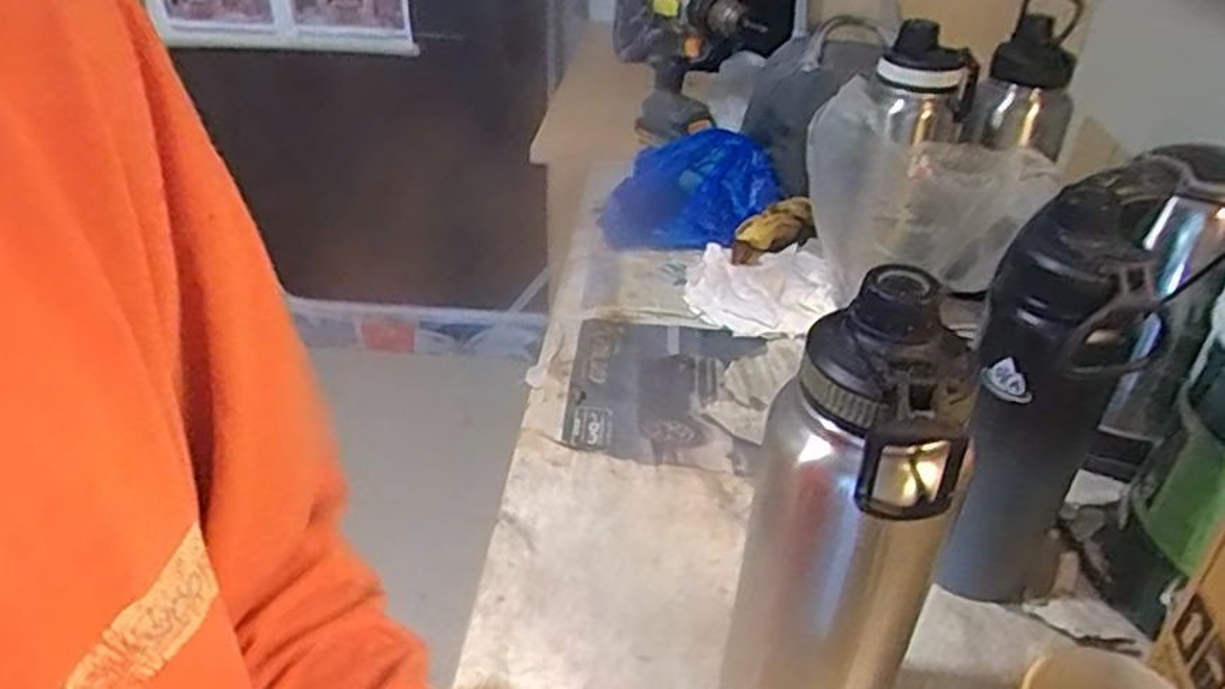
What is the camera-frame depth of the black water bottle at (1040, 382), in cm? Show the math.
Edges: (1099, 172), (1011, 603)
Real span parallel to the image plane ~ 26.3 cm
Apparent span = sqrt((1099 - 1011)**2 + (603 - 172)**2) = 440 px
Focal length ~ 840 px
Depth = focal length * real span / apparent span = 840 * 26.3 / 440 = 50.2 cm
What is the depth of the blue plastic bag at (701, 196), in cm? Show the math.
Edges: (599, 226), (775, 169)
Real span parallel to the image plane ~ 21.6 cm
Apparent span = sqrt((775 - 599)**2 + (226 - 169)**2) = 185 px
Depth = focal length * real span / apparent span = 840 * 21.6 / 185 = 98.1 cm
